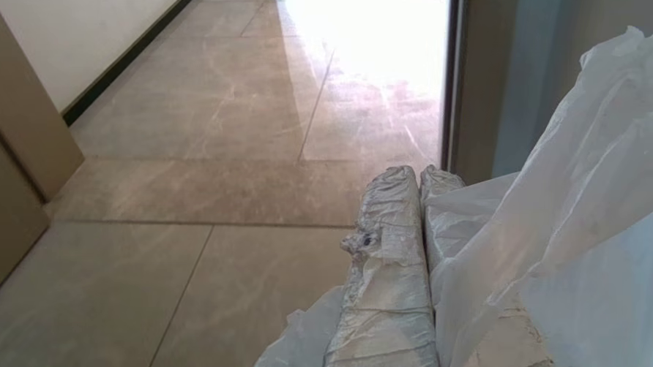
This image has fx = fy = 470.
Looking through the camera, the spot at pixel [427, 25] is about 75.8 in away.
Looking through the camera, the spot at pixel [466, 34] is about 30.0 in away.
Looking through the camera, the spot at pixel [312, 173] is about 49.2 in away.
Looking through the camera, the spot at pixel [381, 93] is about 60.4 in away.
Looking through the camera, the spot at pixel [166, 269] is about 41.3 in away.
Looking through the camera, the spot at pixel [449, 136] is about 36.0 in away.
